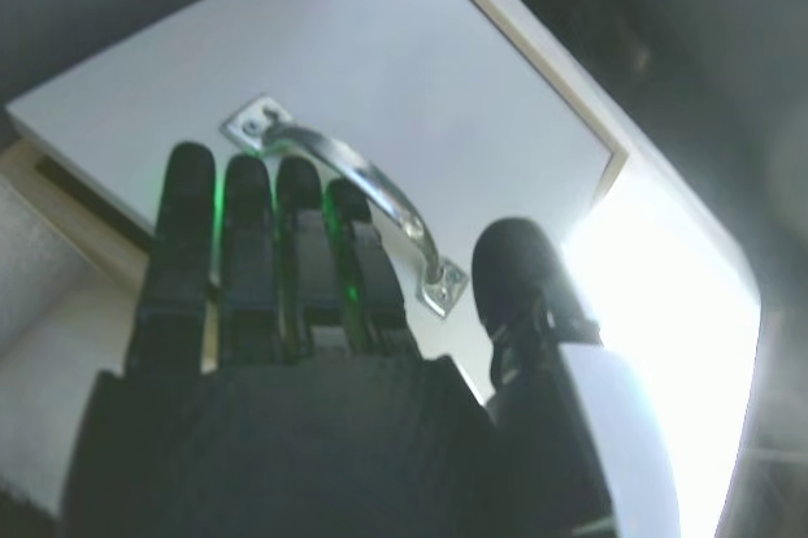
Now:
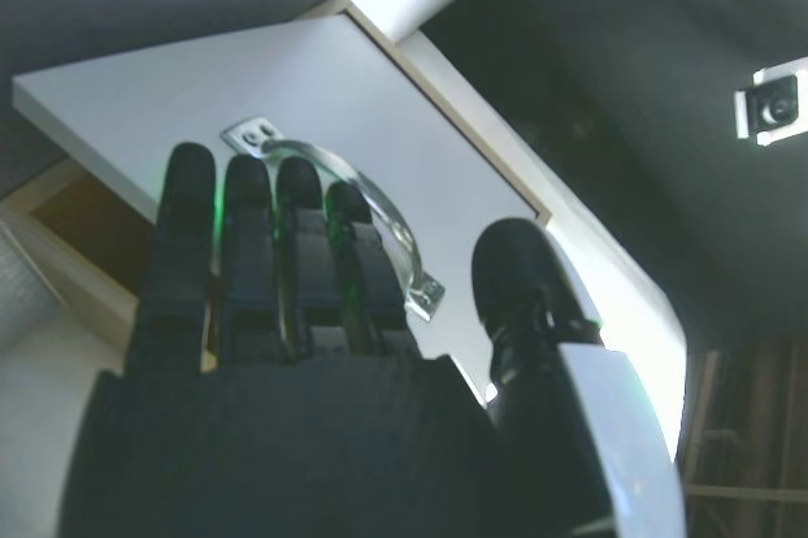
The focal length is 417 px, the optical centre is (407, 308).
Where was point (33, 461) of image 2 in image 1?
[78, 425]
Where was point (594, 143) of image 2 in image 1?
[667, 71]
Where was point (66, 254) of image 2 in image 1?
[77, 214]
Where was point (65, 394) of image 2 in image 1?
[105, 357]
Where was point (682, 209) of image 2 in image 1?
[767, 148]
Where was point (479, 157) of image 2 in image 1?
[546, 86]
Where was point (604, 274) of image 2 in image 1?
[674, 223]
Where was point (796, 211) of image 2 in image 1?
out of view
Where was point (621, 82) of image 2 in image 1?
out of view
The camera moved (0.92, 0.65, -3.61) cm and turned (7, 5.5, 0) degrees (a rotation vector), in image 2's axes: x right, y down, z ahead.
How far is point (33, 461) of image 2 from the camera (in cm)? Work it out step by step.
In image 1: (78, 425)
Lens distortion: too large to triangulate
Depth by eye ≈ 31.1 cm
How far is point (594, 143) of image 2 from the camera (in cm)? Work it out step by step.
In image 1: (667, 71)
Lens distortion: too large to triangulate
Depth by eye ≈ 82.1 cm
